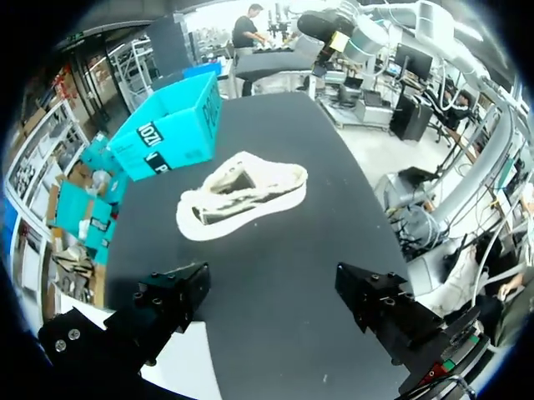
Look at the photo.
Operator: Work out the camera-relative left/right, up/down and forward/back move that takes the shoe at (221, 203) to the spot where the teal shoebox at (169, 133) is.
Robot: left by 6.3 inches, then up by 6.5 inches, then forward by 2.7 inches
Operator: Is the shoe at (221, 203) too wide to fit in the gripper, which opens to 11 inches? Write 1 for yes and 0 for no.
Robot: 0
